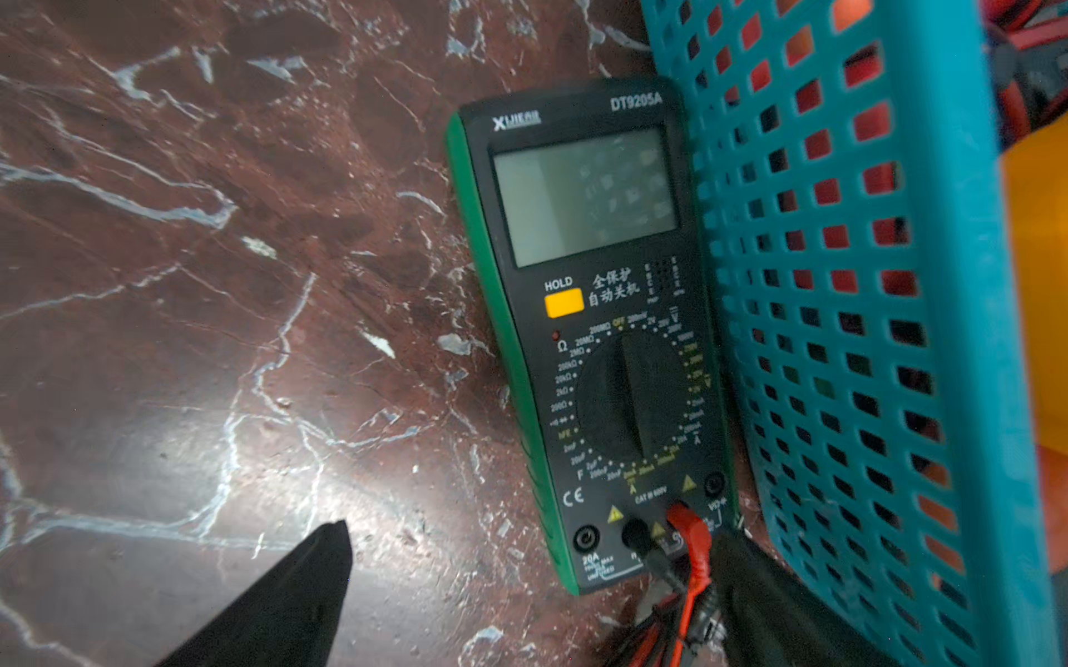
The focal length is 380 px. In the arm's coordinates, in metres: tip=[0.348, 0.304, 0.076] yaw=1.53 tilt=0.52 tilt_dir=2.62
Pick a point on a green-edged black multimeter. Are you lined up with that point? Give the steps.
Green-edged black multimeter: at (573, 182)
Going straight down, the gripper lands at: (488, 460)
Gap right in the picture ≈ 0.022 m
Gap up in the picture ≈ 0.097 m
Picture right, in the arm's axes = (cos(yaw), sin(yaw)) = (cos(1.53), sin(1.53)) = (0.041, 0.999)
Picture up, in the arm's axes = (-sin(yaw), cos(yaw)) = (-0.999, 0.041)
Move = gap right × picture right + gap up × picture up = 0.022 × (0.041, 0.999) + 0.097 × (-0.999, 0.041) = (-0.096, 0.026) m
Goal = tip + move = (0.348, 0.304) + (-0.096, 0.026) = (0.252, 0.330) m
Length of the move = √((-0.096)² + 0.026²) = 0.099 m
Lined up (within 0.02 m)? 0.099 ≥ 0.02, so no
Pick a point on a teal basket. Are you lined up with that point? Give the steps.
Teal basket: at (843, 137)
Going straight down, the gripper lands at: (488, 460)
Gap right in the picture ≈ 0.062 m
Gap up in the picture ≈ 0.090 m
Picture right, in the arm's axes = (cos(yaw), sin(yaw)) = (cos(1.53), sin(1.53)) = (0.041, 0.999)
Picture up, in the arm's axes = (-sin(yaw), cos(yaw)) = (-0.999, 0.041)
Move = gap right × picture right + gap up × picture up = 0.062 × (0.041, 0.999) + 0.090 × (-0.999, 0.041) = (-0.087, 0.066) m
Goal = tip + move = (0.348, 0.304) + (-0.087, 0.066) = (0.261, 0.370) m
Length of the move = √((-0.087)² + 0.066²) = 0.109 m
Lined up (within 0.02 m)? 0.109 ≥ 0.02, so no
